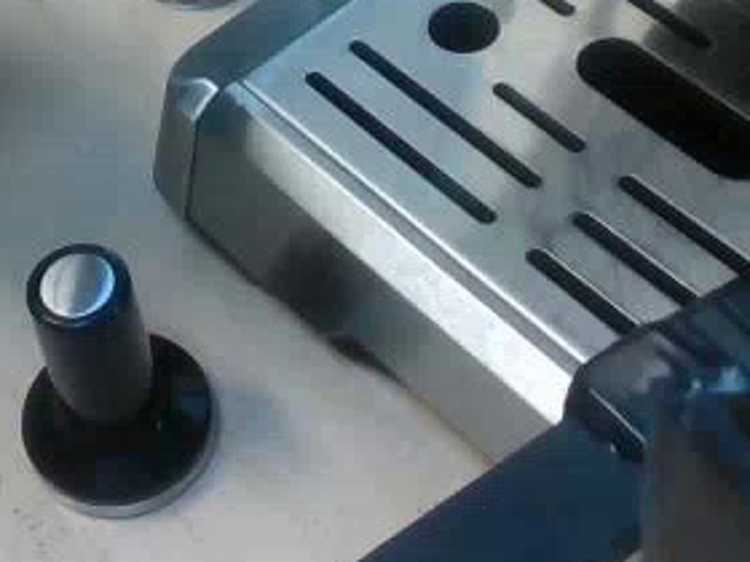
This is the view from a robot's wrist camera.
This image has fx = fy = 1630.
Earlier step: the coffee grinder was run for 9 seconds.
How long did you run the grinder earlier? 9 seconds
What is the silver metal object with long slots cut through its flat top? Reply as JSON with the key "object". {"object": "drip tray"}
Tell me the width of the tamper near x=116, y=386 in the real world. 1.8 inches
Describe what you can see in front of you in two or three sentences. A metal drip tray with long slots and rounded holes in its top extends across a pale surface. To its left stands a black coffee tamper with a silver disc on the end of its handle. Dark parts, probably of the gripper, cover the lower right corner.
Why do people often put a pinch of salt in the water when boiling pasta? Salt seasons the pasta as it cooks, giving it more flavour.
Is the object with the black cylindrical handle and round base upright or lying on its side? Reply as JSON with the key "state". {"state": "upright"}
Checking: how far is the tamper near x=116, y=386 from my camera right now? 15.7 inches
